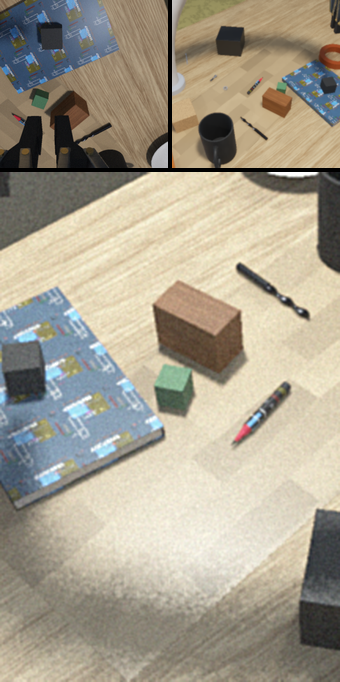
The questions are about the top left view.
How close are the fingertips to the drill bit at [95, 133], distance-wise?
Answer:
About 0.330 metres
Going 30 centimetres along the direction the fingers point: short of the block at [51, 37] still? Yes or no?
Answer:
No
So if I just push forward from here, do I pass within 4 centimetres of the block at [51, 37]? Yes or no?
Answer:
Yes
